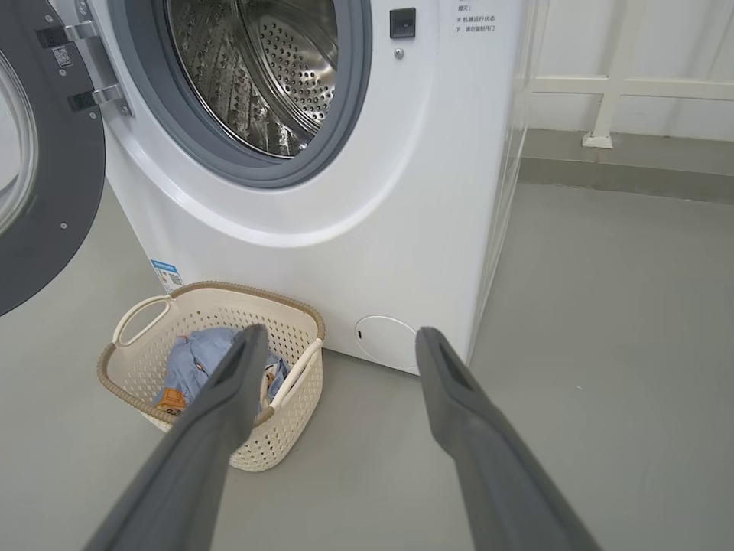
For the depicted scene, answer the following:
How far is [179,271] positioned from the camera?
0.65 meters

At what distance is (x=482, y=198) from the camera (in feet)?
1.17

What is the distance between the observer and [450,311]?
1.496 feet

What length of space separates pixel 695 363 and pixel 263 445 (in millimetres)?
618

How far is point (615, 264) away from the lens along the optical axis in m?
0.78

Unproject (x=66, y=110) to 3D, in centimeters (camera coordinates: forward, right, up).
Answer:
(41.0, -36.0, 19.9)

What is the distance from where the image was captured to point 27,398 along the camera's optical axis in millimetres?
574

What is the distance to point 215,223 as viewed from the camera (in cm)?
53.4

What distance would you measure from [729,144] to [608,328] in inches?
31.01

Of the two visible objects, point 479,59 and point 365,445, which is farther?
point 365,445

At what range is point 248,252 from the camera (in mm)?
538

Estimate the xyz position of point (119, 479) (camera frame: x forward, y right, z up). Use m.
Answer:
(0.468, -0.329, -0.273)

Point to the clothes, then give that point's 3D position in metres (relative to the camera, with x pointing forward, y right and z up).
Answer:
(199, 363), at (0.534, -0.245, -0.128)

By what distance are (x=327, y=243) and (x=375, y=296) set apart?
9.2 centimetres

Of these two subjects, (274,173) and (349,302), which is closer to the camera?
(274,173)

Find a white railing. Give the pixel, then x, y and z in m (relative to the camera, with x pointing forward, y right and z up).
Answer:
(643,85), at (0.932, 0.650, 0.449)

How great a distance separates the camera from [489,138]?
1.054 feet

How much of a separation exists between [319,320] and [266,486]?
216mm

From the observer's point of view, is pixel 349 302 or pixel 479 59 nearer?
pixel 479 59
